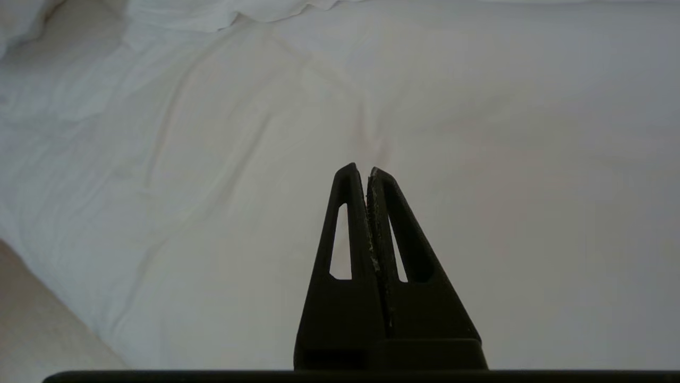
The z-distance from the camera to the surface at (x=211, y=85) is 301 millimetres.
The surface at (x=574, y=19) and the surface at (x=211, y=85) sit about 270 millimetres from each other.
From the viewpoint of this photo, the surface at (x=574, y=19) is 200 millimetres away.
